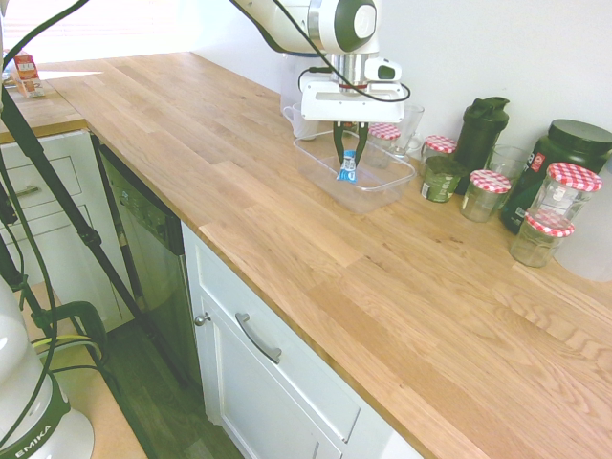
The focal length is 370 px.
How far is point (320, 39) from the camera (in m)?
0.560
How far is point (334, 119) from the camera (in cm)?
72.2
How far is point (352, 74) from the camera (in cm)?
64.9
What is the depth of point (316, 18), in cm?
54.4
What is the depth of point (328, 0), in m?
0.530
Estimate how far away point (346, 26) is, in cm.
53.6
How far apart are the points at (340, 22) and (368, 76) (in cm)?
13.6
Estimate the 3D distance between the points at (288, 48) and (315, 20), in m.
0.081
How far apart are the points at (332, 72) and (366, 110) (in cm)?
9.4
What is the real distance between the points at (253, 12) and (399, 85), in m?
0.276
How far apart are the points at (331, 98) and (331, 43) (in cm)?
15.0
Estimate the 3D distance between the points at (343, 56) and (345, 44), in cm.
8.8
